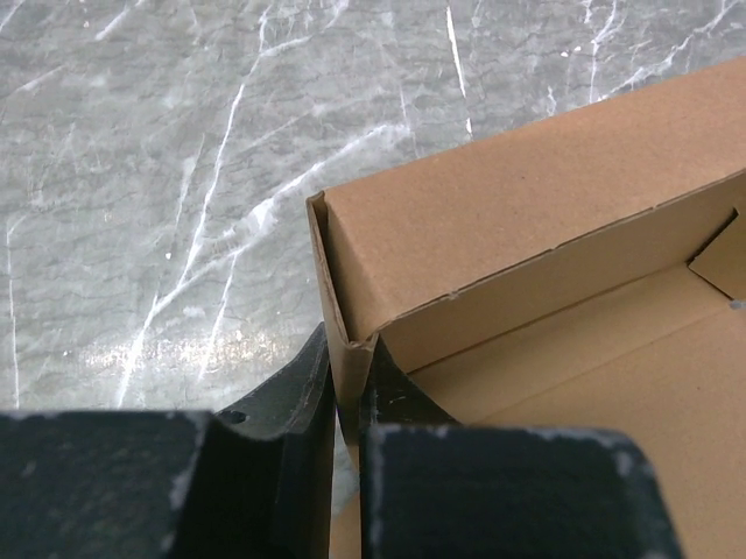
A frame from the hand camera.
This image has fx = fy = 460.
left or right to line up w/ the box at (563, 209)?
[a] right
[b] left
a
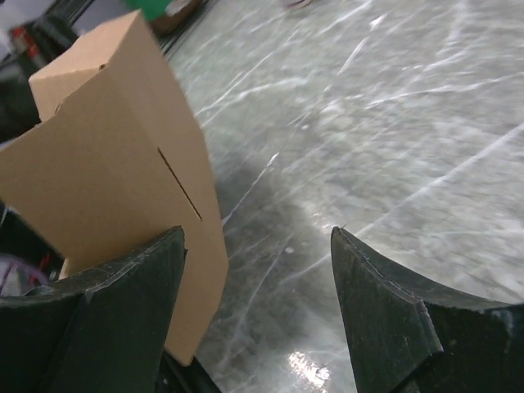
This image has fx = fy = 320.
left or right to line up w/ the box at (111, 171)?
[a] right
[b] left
b
